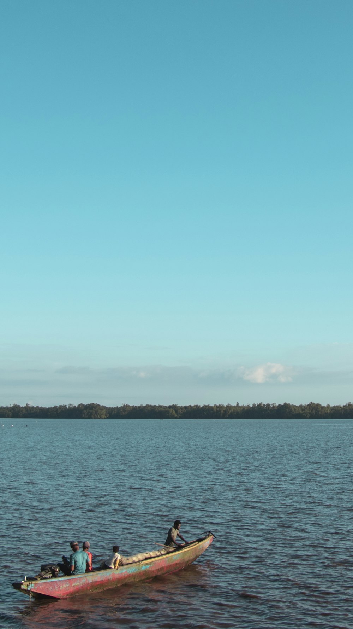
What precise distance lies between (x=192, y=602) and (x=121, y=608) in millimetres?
3284

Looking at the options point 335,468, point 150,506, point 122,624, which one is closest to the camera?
point 122,624

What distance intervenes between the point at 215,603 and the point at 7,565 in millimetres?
12131

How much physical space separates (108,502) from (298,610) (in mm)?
26343

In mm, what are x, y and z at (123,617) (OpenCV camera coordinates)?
(-2333, 13195, 23547)

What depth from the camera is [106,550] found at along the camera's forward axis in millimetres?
32219

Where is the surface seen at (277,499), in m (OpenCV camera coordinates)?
(8.98, 16.49, 48.12)

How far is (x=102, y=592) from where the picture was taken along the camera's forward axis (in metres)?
26.5

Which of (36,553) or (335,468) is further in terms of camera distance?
(335,468)

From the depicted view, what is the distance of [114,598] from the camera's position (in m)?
25.9

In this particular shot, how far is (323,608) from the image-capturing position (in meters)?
23.9

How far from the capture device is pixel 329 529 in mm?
37219

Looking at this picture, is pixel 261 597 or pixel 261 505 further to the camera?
pixel 261 505

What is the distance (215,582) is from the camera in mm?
27547

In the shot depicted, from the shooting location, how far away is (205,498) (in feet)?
160

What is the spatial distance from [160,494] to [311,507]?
1433 centimetres

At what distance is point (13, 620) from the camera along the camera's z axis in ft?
76.0

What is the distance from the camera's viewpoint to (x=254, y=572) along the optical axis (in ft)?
93.9

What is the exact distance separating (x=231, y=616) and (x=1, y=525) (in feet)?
70.7

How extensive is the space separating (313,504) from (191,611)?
978 inches

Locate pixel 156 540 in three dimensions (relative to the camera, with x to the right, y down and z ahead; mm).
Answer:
(-1254, 14441, 34562)

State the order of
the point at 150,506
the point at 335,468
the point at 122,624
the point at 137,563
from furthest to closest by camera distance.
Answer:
the point at 335,468 > the point at 150,506 > the point at 137,563 > the point at 122,624

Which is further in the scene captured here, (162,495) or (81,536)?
(162,495)
